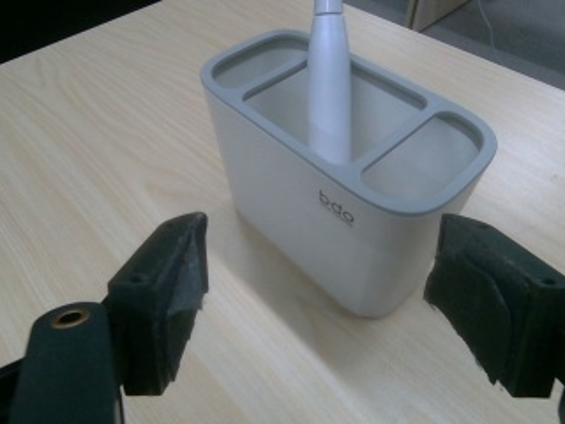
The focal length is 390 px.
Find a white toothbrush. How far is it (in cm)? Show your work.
Pixel: (329, 80)
Endpoints: (308, 82), (350, 82)
Size in pixels = 350 - 308 = 42 px
Physical size ≈ 2.2 cm
Distance from the camera = focal length · physical size / size in pixels = 390 · 2.2 / 42 = 20.4 cm
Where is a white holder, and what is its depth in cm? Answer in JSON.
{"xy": [336, 189], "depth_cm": 16.0}
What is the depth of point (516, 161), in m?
0.312
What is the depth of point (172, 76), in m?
0.396
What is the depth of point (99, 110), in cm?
36.5
